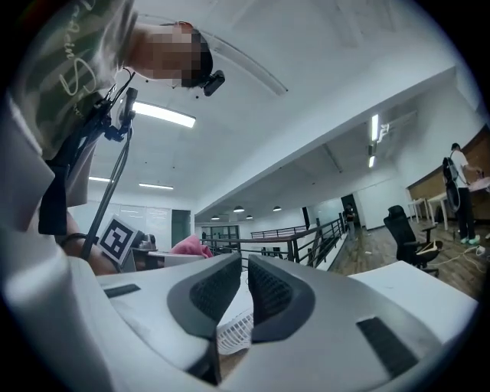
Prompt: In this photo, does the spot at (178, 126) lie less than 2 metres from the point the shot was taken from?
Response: No

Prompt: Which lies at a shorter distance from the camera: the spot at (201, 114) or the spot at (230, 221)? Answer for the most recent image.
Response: The spot at (201, 114)

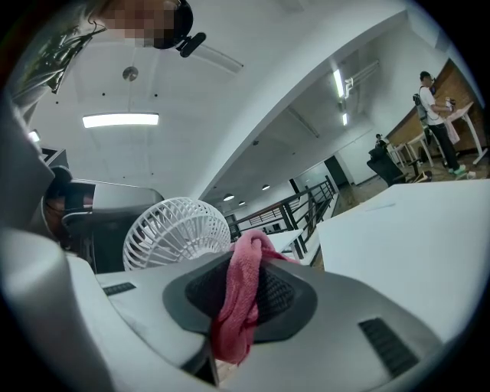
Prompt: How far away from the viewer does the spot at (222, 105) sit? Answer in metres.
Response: 2.01 metres

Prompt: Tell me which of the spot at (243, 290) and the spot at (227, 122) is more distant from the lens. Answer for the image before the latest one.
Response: The spot at (227, 122)

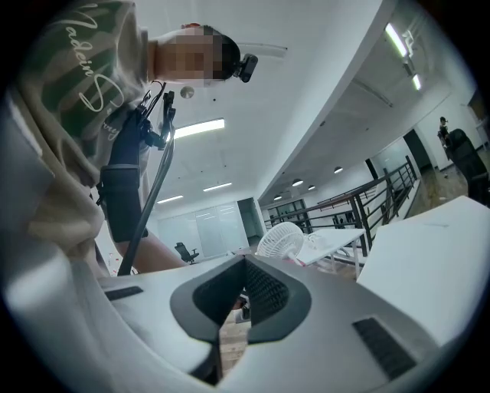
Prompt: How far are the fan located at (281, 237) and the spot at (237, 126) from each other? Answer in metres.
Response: 3.24 metres

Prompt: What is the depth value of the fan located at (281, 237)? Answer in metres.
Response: 0.28 metres

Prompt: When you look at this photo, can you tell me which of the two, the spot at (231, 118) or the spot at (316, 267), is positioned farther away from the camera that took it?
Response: The spot at (231, 118)

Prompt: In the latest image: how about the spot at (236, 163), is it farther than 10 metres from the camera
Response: No

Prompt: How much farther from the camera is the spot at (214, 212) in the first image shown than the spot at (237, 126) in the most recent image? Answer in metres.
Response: 3.09 metres

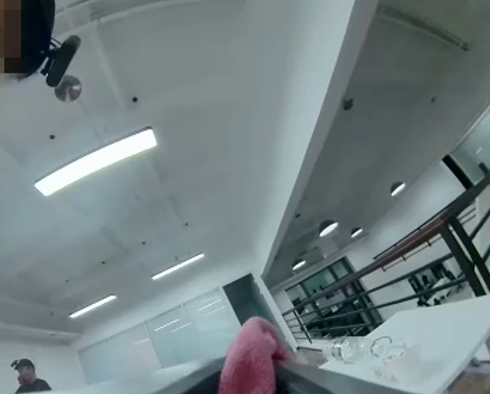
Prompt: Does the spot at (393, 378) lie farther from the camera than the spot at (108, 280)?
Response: No

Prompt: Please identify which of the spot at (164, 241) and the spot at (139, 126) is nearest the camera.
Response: The spot at (139, 126)

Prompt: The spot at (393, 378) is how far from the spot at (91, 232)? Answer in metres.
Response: 4.39 metres

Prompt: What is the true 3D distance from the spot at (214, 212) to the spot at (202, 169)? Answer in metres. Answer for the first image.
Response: 2.57 metres

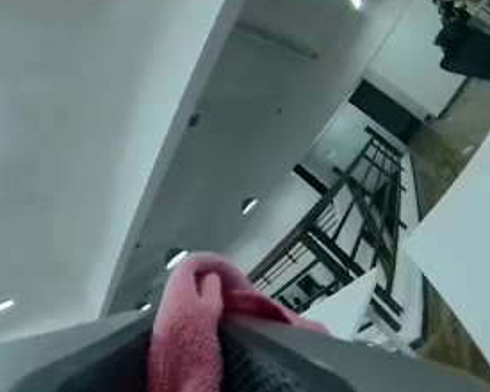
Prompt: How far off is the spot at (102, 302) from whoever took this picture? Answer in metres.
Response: 3.68 metres

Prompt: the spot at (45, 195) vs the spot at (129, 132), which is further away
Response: The spot at (45, 195)

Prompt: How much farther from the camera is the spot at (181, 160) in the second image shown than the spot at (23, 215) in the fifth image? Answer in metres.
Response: 0.61 metres

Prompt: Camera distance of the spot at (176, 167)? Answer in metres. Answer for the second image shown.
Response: 3.78 metres

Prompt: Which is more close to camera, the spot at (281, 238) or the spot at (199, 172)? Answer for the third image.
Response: The spot at (281, 238)

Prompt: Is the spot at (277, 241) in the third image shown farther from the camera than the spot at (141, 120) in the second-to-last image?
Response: No

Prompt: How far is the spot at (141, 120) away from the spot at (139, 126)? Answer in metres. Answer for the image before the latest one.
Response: 0.08 metres

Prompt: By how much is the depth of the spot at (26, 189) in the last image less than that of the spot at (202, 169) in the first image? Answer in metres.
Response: 1.53 metres

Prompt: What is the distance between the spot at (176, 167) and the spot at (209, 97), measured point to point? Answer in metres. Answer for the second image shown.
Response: 2.71 metres

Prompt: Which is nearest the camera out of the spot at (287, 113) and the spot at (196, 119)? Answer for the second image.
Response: The spot at (196, 119)

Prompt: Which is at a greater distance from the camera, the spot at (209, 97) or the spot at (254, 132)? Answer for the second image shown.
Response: The spot at (209, 97)

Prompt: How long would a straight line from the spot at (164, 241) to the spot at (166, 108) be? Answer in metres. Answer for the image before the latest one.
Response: 3.09 metres

